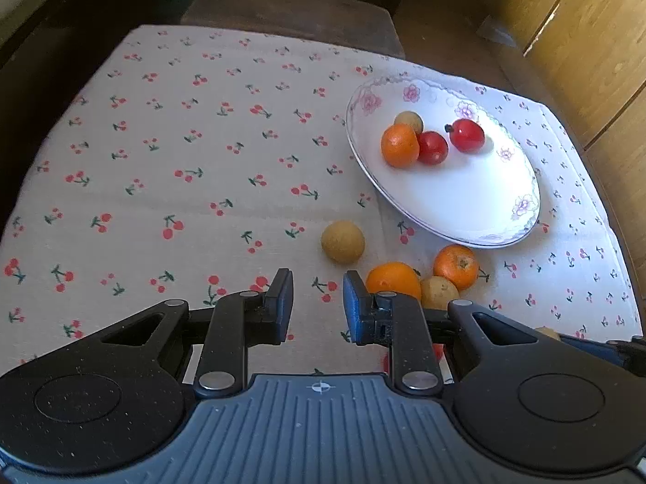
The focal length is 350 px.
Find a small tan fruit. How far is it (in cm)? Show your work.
Location: (342, 242)
Edges: (320, 245), (365, 240)
Apparent span = sqrt((365 - 320)^2 + (245 - 240)^2) = 45 px
Real span: about 2.9 cm
Distance from the camera = focal length * real span / apparent span = 350 * 2.9 / 45 = 22.6 cm
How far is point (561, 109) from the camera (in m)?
0.793
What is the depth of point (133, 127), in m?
0.236
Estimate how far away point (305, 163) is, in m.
0.264
